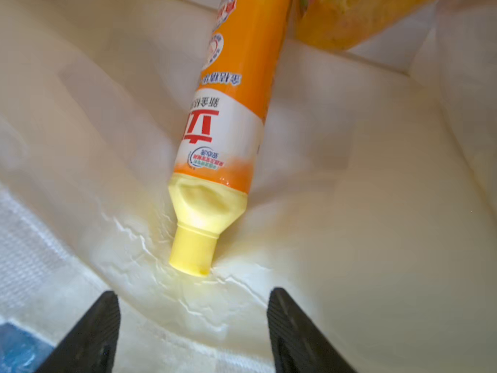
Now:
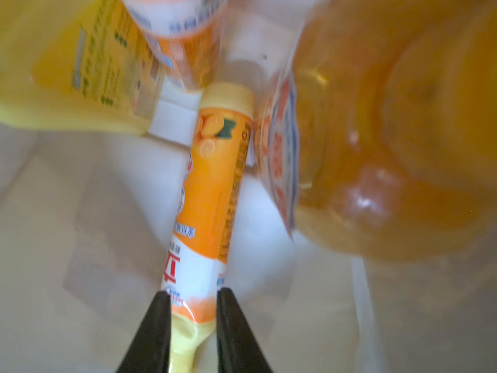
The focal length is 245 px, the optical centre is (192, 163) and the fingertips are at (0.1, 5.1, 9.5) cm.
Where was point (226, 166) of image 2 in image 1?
[279, 10]
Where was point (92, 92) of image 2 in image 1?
out of view
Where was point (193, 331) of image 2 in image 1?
[232, 203]
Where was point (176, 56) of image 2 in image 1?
out of view
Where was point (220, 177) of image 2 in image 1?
[273, 19]
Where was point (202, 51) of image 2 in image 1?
out of view
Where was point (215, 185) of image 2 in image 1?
[267, 27]
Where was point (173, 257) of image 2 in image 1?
[205, 112]
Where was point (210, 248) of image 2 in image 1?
[257, 102]
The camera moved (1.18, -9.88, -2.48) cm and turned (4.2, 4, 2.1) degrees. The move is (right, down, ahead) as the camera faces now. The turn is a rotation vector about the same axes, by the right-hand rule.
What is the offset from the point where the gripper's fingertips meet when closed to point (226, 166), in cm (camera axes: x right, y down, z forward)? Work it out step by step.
Same point in image 1: (279, 10)
Lens distortion: small
Corrected for the turn = (279, 10) rotated by (-4.2, -4, -2.1) degrees = (252, 34)
Disparity in y = 34 - 166 = -132 px
Pixels from centre = 34 - 163 = -129 px
Depth = (focal length * move down - pixels from centre * move ahead) / disparity = (245 * (-9.88) - (-129) * (-2.48)) / (-132) = (-2420.6 - 319.92) / (-132) = -2740.52 / (-132) = 20.8 cm
Right of the camera = (x - centre x) * depth / focal length = (226 - 192) * 20.8 / 245 = 2.9 cm
Down from the camera = (y - centre y) * depth / focal length = (166 - 163) * 20.8 / 245 = 0.3 cm
From the fingertips = (right, down, depth) - fingertips = (2.9, 0.3, 20.8) - (0.1, 5.1, 9.5) = (2.8, -4.8, 11.3) cm
Between the fingers? no
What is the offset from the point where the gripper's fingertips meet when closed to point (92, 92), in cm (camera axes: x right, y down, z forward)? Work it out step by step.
Same point in image 1: out of view, so can't triangulate
Depth ≈ 12.7 cm
Right of the camera ≈ -5.2 cm
Down from the camera ≈ -3.5 cm
From the fingertips = (right, down, depth) - fingertips = (-5.2, -3.5, 12.7) - (0.1, 5.1, 9.5) = (-5.3, -8.6, 3.2) cm
Between the fingers? no
